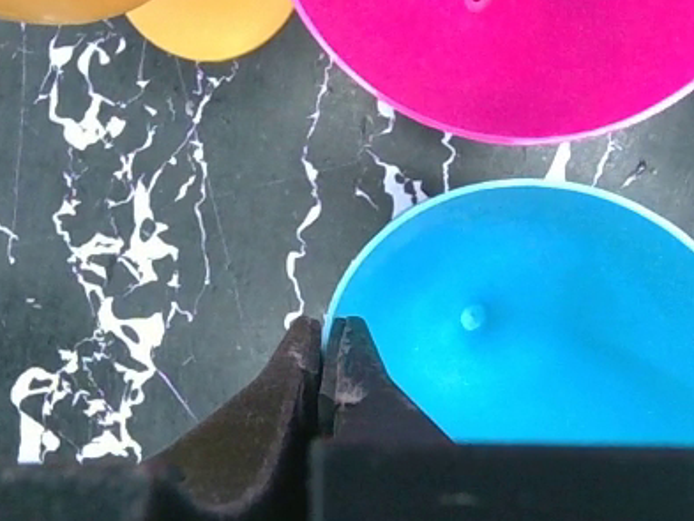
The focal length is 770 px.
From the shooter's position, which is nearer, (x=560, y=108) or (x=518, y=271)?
(x=560, y=108)

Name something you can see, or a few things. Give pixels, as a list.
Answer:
- standing blue glass (571, 325)

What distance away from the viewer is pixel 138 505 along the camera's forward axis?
0.113 feet

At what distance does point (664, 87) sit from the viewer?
123 millimetres

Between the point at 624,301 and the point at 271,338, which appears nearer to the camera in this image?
the point at 624,301

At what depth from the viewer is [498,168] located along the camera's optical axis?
28.5cm

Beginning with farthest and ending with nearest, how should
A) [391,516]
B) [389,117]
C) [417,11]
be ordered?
1. [389,117]
2. [417,11]
3. [391,516]

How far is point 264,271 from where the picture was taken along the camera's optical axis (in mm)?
300

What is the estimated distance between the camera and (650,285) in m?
0.157

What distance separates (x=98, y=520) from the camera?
32 millimetres

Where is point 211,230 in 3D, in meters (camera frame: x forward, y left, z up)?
(0.300, 0.053, 0.012)

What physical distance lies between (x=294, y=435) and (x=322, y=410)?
12 mm

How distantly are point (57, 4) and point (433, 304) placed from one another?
0.361 ft

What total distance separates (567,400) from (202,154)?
17.3 cm

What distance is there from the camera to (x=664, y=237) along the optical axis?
0.468 ft

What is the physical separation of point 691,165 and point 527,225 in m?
0.142

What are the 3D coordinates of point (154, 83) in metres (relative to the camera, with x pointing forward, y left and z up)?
(0.292, 0.073, 0.067)

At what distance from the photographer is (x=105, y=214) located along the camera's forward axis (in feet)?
0.994
